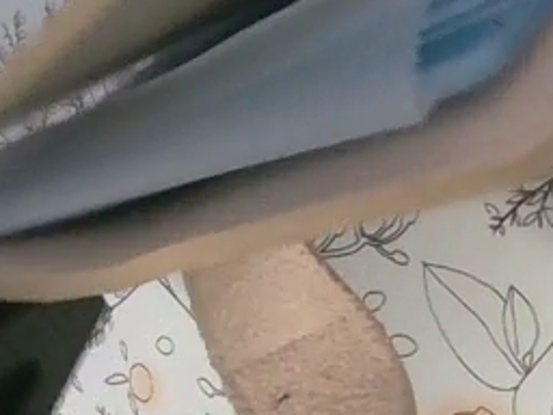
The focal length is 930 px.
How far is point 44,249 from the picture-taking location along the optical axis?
0.116m

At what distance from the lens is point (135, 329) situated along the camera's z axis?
0.711ft

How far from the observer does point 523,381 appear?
0.463 ft

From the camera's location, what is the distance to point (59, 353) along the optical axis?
13.6 centimetres

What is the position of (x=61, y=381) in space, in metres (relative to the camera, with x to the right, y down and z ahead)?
(-0.031, 0.026, 0.139)

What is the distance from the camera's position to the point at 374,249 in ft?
0.534

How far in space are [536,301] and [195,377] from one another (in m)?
0.088

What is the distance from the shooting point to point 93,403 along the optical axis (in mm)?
232

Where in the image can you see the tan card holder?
[318, 16]

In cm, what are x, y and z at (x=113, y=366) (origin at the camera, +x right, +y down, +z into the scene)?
(-3.8, 3.8, 22.5)

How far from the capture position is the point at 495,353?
14.5cm

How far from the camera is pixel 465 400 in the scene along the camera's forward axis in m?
0.150

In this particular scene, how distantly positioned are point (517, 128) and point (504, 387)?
5.0 centimetres

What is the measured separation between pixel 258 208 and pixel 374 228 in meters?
0.055
